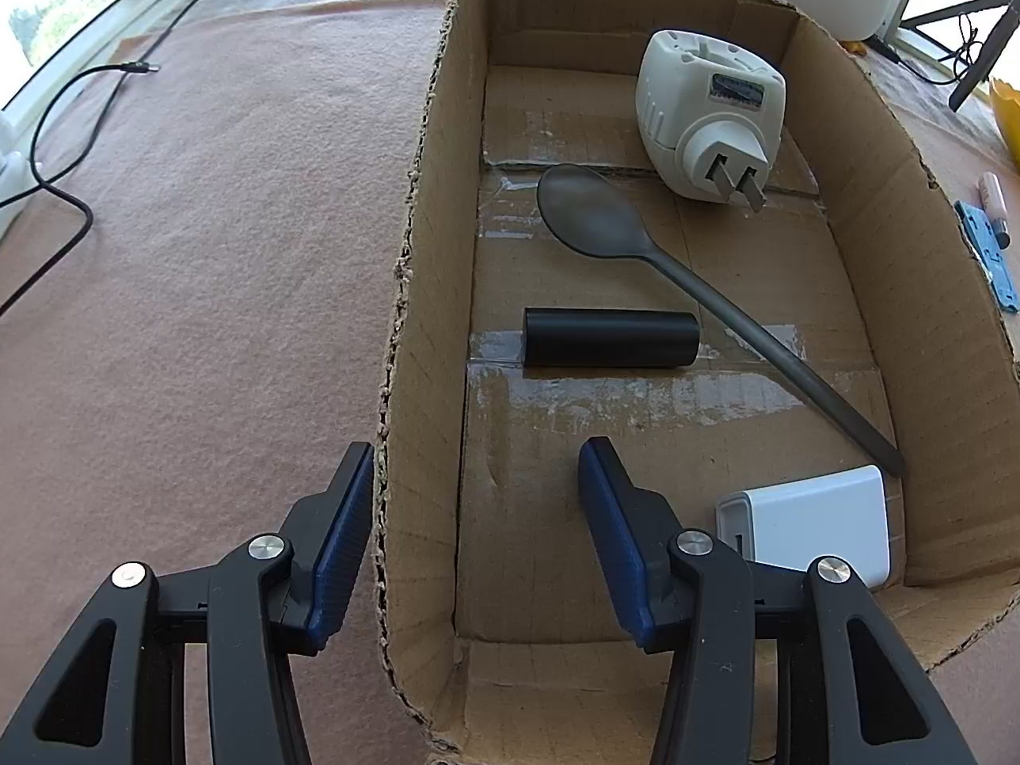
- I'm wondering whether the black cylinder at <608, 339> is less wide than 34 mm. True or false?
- true
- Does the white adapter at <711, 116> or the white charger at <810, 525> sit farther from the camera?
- the white adapter
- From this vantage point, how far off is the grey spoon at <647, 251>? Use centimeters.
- 16.2 cm
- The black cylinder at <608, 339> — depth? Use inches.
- 5.4 in
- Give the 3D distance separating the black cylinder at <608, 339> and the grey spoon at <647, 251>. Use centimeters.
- 4.4 cm
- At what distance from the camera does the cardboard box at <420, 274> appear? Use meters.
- 0.097 m
